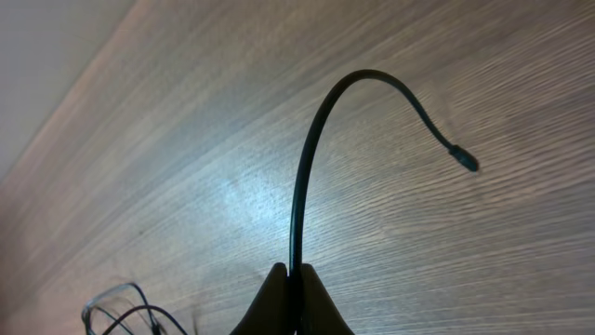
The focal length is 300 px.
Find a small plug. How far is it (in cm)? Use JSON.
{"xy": [461, 154], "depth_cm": 21.3}
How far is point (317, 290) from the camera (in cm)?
7.3
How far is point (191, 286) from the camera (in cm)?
36.2
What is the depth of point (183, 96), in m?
0.352
